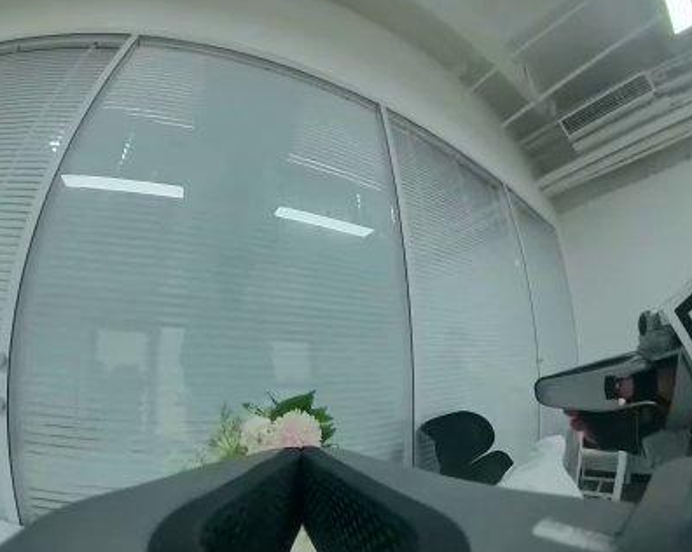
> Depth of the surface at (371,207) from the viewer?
925 mm
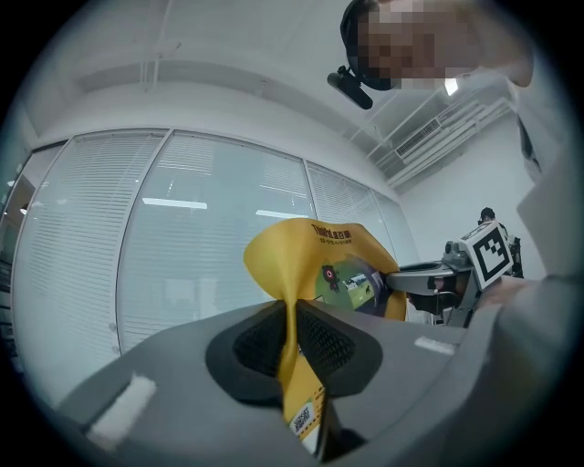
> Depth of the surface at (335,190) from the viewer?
1203 mm
